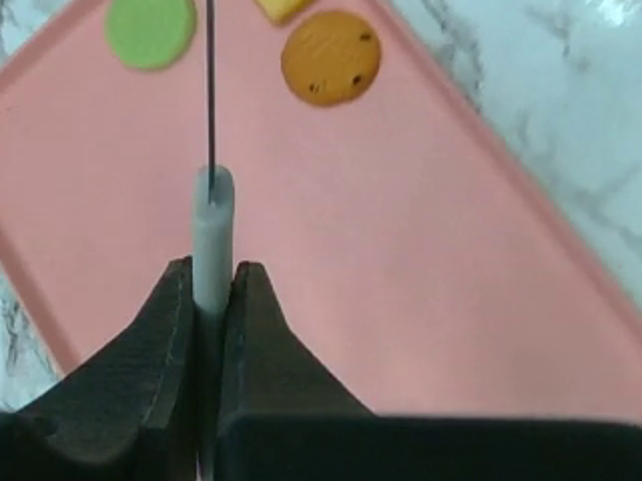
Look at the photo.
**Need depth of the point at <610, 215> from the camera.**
about 0.318 metres

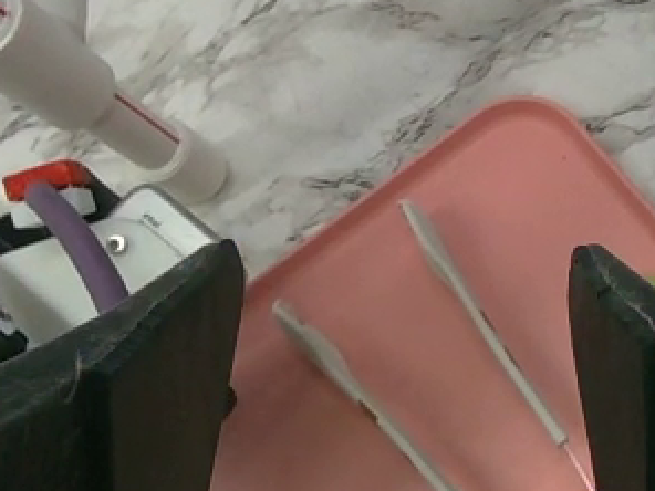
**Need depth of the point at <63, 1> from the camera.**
about 0.336 metres

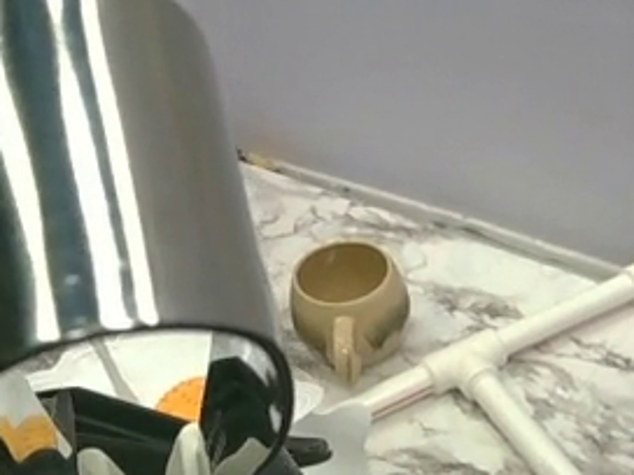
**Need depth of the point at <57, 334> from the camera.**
about 0.078 metres

